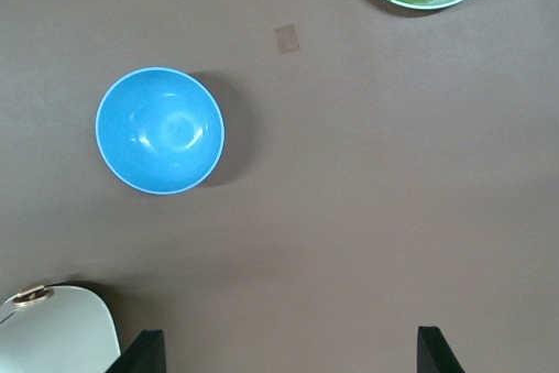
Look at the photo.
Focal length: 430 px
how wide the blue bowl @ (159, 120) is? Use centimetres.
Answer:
About 13.5 centimetres.
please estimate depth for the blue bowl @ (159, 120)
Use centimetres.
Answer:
About 49.0 centimetres.
